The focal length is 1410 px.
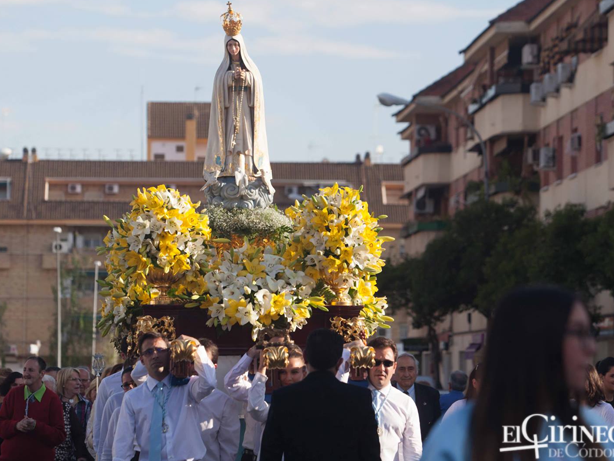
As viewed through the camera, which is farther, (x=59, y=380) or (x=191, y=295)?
(x=59, y=380)

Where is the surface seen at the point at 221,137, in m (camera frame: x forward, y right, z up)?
(13.47, -0.82, 0.89)

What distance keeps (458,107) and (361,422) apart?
50.7 m

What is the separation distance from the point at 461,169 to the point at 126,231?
145 feet

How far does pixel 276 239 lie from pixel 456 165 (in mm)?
44017

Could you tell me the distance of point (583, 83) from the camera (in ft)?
126

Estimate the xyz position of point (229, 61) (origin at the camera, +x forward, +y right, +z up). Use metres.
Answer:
(13.58, -0.75, 1.63)

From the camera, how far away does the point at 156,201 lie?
11.4 meters

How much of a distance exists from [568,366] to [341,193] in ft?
26.3

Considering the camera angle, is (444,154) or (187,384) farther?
(444,154)

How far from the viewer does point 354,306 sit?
11.5 meters

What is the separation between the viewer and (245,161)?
44.1 ft

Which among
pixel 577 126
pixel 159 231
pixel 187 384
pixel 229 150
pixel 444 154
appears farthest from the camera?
pixel 444 154

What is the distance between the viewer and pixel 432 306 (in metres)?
43.9

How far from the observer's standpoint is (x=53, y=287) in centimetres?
7520

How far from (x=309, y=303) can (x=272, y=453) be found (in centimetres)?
431

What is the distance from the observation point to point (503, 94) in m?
44.8

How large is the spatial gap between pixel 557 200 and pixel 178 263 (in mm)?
30923

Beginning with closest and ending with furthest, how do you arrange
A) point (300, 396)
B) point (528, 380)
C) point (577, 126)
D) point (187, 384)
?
point (528, 380)
point (300, 396)
point (187, 384)
point (577, 126)

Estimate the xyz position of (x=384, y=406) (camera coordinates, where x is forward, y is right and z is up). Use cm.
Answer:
(862, 48, -108)

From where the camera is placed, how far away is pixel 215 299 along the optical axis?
10989 mm

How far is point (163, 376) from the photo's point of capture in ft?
28.8

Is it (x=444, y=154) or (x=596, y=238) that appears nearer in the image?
(x=596, y=238)
